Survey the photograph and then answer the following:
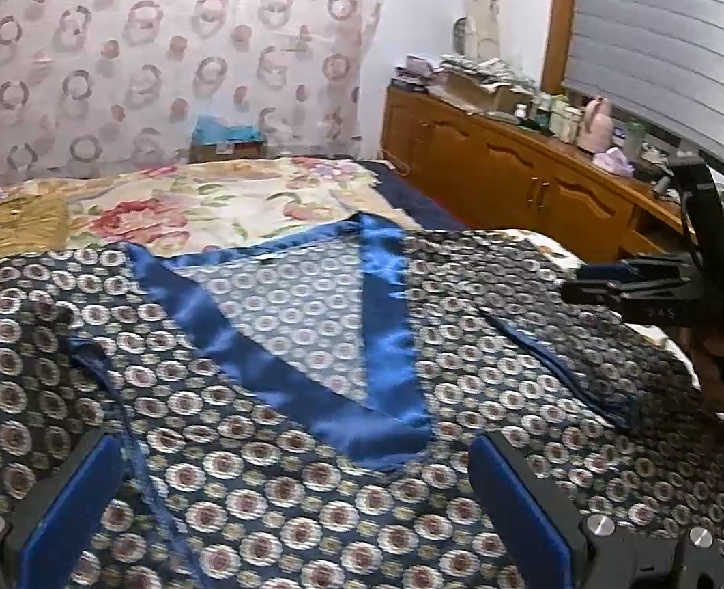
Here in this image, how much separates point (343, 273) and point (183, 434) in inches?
7.56

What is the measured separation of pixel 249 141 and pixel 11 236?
170.5 centimetres

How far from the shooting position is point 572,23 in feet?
4.905

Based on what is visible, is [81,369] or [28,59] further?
[28,59]

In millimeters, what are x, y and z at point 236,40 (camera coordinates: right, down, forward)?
(-535, -1197, 1642)

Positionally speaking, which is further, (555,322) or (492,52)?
(492,52)

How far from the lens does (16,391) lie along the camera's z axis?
0.138 meters

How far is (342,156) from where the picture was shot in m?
2.181

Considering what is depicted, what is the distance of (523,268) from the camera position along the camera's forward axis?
15.73 inches

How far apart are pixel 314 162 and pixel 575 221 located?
36.82 inches

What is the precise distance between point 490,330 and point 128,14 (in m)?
1.938

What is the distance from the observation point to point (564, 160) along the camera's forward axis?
1.317 m

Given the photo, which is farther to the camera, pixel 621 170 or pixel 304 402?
pixel 621 170

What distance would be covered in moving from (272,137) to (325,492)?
80.15 inches

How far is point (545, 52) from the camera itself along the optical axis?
1625 mm

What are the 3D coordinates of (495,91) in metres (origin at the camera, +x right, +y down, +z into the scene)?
(0.588, -0.847, 1.570)

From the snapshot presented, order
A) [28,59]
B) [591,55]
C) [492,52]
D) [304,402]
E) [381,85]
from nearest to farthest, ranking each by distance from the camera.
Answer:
[304,402] < [28,59] < [591,55] < [492,52] < [381,85]

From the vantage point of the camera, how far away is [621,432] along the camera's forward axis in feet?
0.804

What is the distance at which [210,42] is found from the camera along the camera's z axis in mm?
1591

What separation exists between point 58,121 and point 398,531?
2.036 metres

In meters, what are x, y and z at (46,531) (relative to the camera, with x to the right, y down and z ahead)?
(-0.059, 0.046, 0.054)

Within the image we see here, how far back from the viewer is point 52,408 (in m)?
0.151

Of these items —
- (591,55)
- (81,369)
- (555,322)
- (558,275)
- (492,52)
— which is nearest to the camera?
(81,369)
